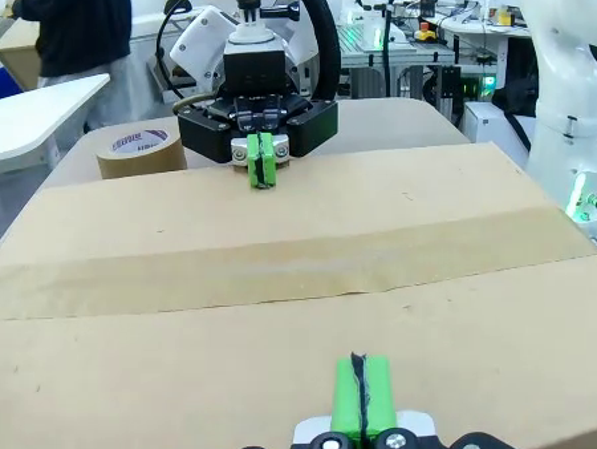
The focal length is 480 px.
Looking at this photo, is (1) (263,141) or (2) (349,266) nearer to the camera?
(2) (349,266)

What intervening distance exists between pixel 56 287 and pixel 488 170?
0.908 ft

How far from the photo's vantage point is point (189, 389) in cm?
16.8

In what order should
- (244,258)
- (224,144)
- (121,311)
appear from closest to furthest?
(121,311) → (244,258) → (224,144)

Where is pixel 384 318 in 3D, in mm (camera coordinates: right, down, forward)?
(35, 39, 194)

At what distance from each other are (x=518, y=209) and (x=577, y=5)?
444mm

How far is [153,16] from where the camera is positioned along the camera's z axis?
3135mm

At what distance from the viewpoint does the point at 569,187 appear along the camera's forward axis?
660 millimetres

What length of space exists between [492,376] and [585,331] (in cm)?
5.2

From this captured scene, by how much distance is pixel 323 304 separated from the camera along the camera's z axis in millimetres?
205

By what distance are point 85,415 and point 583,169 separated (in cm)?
72.5

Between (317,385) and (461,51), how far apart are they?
2520 mm

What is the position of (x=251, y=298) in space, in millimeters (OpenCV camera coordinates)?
(-21, 33, 212)

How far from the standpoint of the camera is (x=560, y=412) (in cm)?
14.0

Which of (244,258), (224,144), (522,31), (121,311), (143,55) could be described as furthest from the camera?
(143,55)

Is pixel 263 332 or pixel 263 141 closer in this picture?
pixel 263 332

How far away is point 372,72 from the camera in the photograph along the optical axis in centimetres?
216.3

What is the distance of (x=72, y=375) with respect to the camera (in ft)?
0.576

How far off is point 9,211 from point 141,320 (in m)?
2.856

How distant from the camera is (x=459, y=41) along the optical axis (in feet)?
7.556

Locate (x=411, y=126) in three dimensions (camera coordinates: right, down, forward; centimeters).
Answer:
(16.7, -14.8, 69.2)

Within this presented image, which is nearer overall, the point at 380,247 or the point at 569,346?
the point at 569,346

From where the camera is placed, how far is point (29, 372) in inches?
7.04
